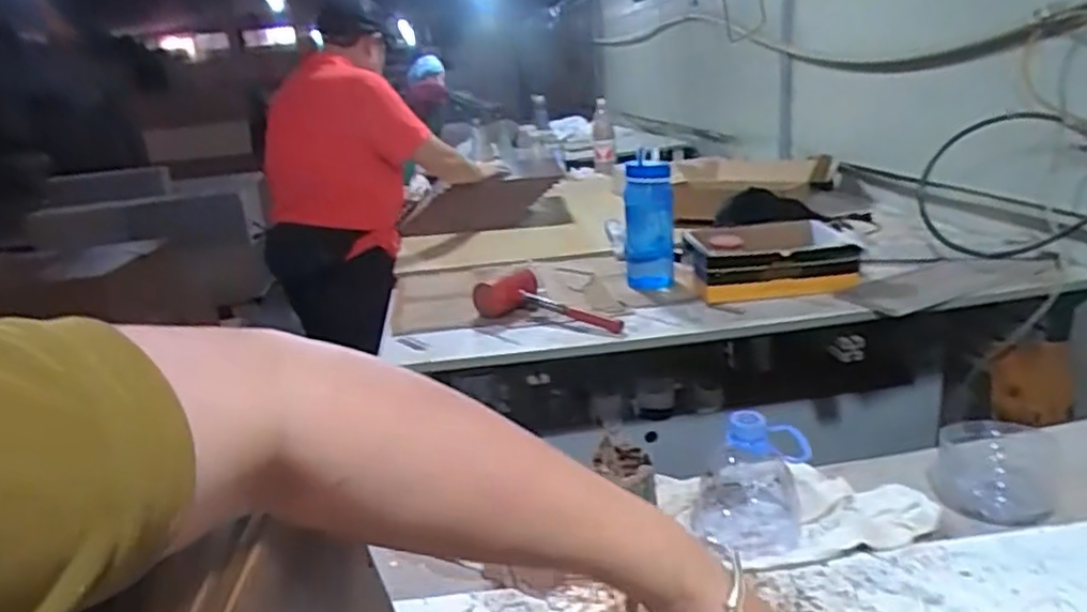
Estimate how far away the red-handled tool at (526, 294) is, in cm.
142.8
